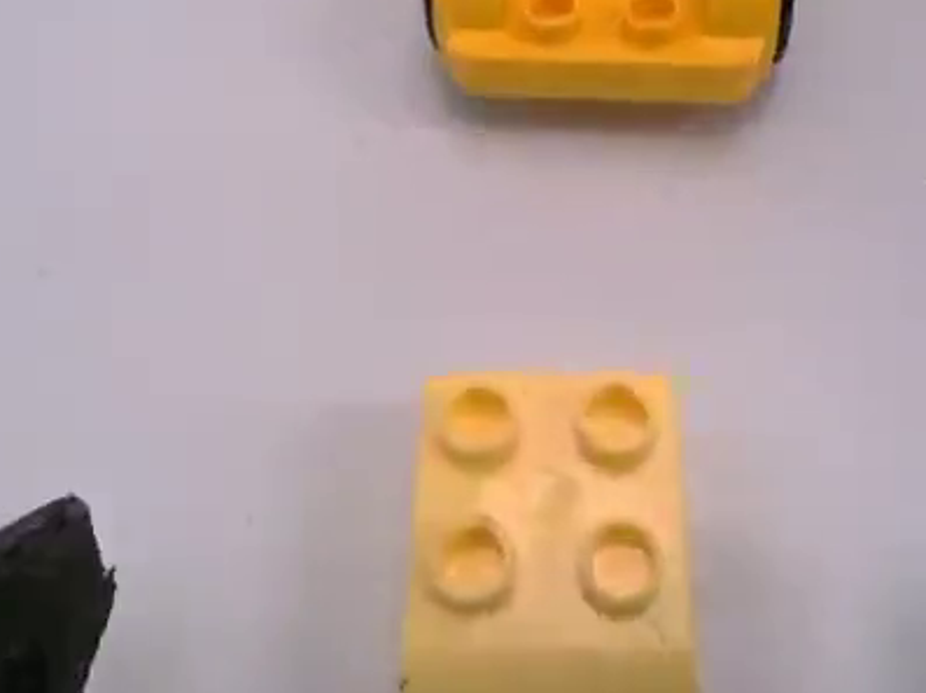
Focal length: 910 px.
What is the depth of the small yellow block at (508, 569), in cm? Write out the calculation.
True size ≈ 3.0 cm
Edge pixels: (411, 569), (689, 569)
Size in the image = 689 - 411 = 278 px
Distance from the camera = focal length * true size / size in the image = 910 * 3.0 / 278 = 9.8 cm
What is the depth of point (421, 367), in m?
0.139
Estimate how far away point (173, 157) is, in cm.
16.5
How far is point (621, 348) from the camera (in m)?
0.139
